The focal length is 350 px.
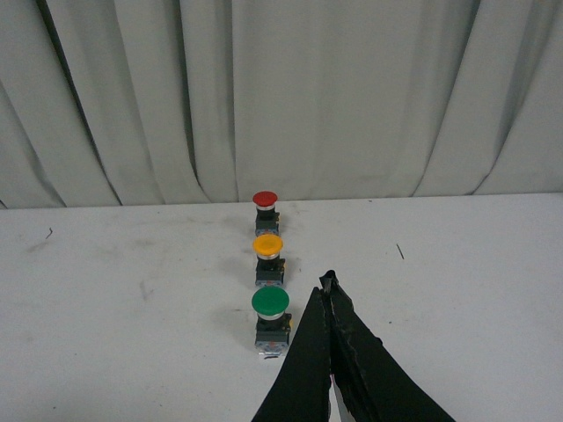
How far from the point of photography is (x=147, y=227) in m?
0.609

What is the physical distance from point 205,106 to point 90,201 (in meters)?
0.309

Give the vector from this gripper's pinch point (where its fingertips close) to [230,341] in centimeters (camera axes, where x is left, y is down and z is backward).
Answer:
(6.8, 12.4, -30.5)

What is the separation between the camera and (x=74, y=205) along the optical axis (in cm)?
66.4

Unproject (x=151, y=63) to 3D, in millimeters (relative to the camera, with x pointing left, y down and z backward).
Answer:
(185, -216, -495)

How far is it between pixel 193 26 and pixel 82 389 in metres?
0.458

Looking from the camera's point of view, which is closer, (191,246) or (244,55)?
(244,55)

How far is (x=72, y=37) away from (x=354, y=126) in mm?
429

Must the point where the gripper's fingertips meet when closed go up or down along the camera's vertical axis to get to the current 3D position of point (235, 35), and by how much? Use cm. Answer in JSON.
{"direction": "up", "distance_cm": 26.9}

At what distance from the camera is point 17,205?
66.3 cm

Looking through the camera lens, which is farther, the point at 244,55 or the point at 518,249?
the point at 518,249

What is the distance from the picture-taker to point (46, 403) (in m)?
0.350

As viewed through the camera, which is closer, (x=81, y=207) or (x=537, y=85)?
(x=537, y=85)

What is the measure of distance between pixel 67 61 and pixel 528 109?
69.9cm

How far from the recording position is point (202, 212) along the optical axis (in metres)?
0.643

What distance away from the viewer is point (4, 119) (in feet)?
1.824

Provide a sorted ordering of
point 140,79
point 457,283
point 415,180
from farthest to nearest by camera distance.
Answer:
point 415,180, point 140,79, point 457,283

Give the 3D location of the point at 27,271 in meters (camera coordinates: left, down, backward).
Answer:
(0.382, 0.084, -0.521)

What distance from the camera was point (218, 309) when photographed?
44.8cm

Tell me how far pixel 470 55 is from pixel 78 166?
0.650m

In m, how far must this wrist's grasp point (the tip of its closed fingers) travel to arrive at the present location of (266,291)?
0.270

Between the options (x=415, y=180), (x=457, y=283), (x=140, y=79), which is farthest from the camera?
(x=415, y=180)

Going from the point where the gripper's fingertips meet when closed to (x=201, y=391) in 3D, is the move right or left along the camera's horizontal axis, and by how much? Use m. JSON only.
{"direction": "left", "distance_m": 0.090}

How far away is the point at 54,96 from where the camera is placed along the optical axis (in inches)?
20.80

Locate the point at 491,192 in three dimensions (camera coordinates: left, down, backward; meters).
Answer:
(-0.398, -0.044, -0.662)

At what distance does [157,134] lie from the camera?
1.840 feet

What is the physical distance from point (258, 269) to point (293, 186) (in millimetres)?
235
